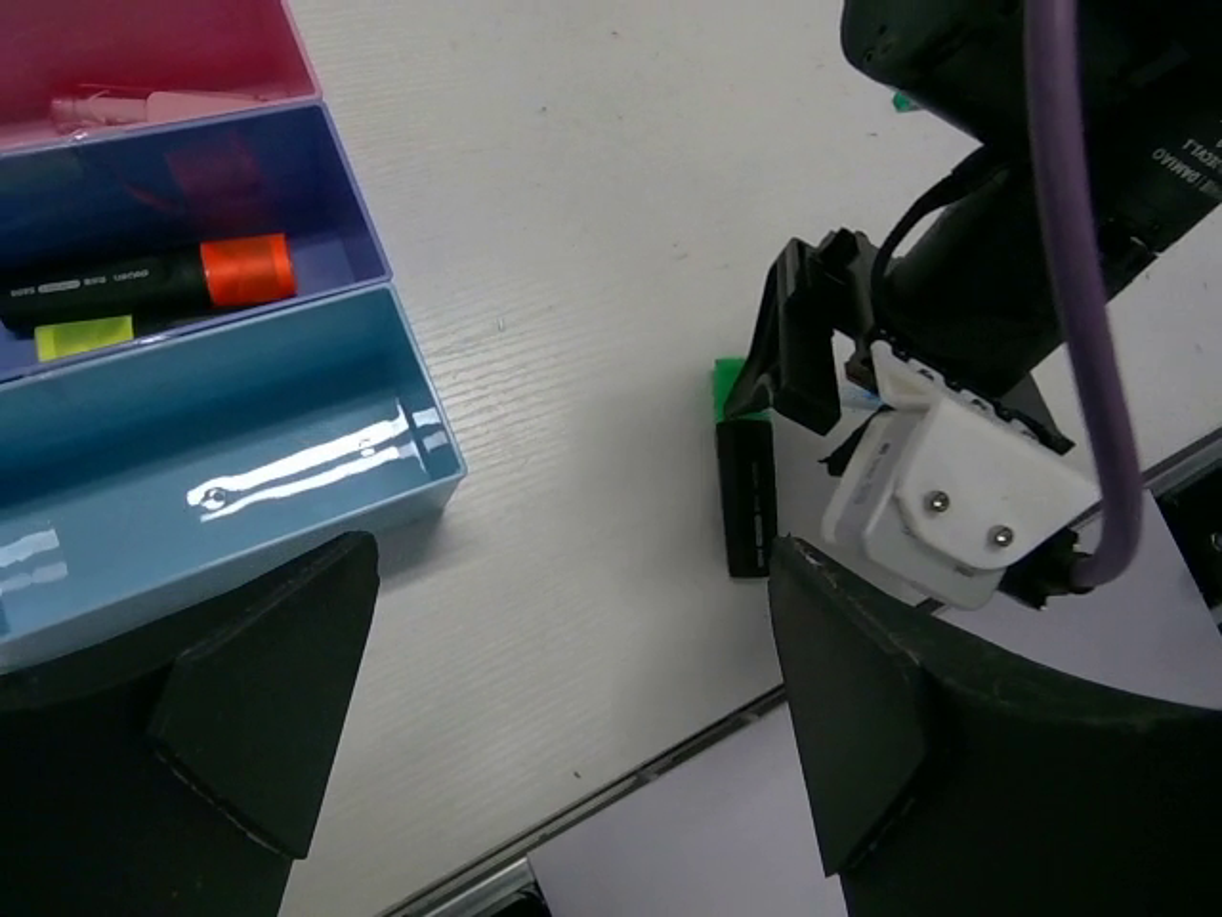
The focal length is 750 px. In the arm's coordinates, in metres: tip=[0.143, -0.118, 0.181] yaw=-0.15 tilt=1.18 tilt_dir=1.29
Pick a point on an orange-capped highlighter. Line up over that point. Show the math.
Orange-capped highlighter: at (235, 272)
Going straight down, the gripper lands at: (455, 615)
Gap right in the image: about -0.097 m
Gap up in the image: about 0.129 m
Image right, in the arm's axes = (cos(yaw), sin(yaw)) = (cos(-0.15), sin(-0.15)) = (0.989, -0.149)
Image up, in the arm's axes = (-sin(yaw), cos(yaw)) = (0.149, 0.989)
Move = gap right * image right + gap up * image up = -0.097 * (0.989, -0.149) + 0.129 * (0.149, 0.989) = (-0.077, 0.142) m
Goal = tip + move = (0.143, -0.118) + (-0.077, 0.142) = (0.066, 0.024) m
Length of the move = sqrt((-0.077)^2 + 0.142^2) = 0.162 m
Lined up before moving (within 0.02 m)? 0.162 >= 0.02, so no
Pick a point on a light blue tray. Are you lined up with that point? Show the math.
Light blue tray: at (176, 467)
Going straight down, the gripper lands at: (455, 615)
Gap right in the image: about -0.112 m
Gap up in the image: about 0.053 m
Image right, in the arm's axes = (cos(yaw), sin(yaw)) = (cos(-0.15), sin(-0.15)) = (0.989, -0.149)
Image up, in the arm's axes = (-sin(yaw), cos(yaw)) = (0.149, 0.989)
Move = gap right * image right + gap up * image up = -0.112 * (0.989, -0.149) + 0.053 * (0.149, 0.989) = (-0.103, 0.069) m
Goal = tip + move = (0.143, -0.118) + (-0.103, 0.069) = (0.040, -0.049) m
Length of the move = sqrt((-0.103)^2 + 0.069^2) = 0.124 m
Lined up (within 0.02 m)? 0.124 >= 0.02, so no
